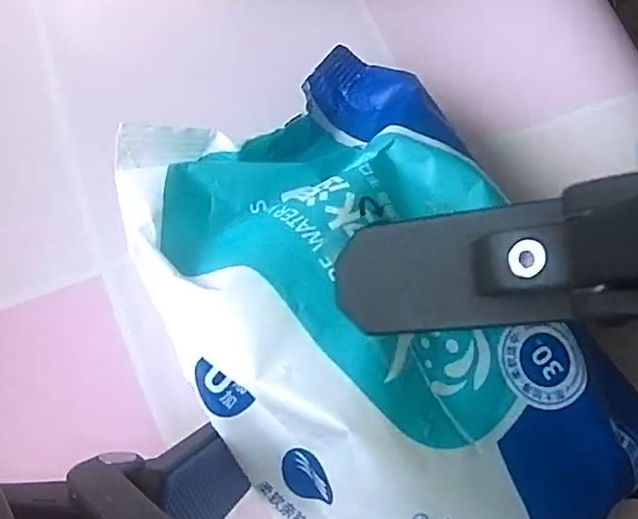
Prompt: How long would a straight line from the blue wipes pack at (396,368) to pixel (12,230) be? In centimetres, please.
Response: They're about 9.7 cm apart.

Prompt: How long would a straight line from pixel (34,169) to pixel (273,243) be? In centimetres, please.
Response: They're about 7.5 cm apart.

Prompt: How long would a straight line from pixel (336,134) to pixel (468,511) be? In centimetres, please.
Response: They're about 8.3 cm apart.

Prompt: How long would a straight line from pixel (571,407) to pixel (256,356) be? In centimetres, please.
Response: They're about 6.0 cm apart.

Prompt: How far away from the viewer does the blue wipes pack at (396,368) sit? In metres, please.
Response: Depth: 0.119 m.

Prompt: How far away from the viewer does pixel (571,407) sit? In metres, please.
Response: The camera is 0.126 m from pixel (571,407).

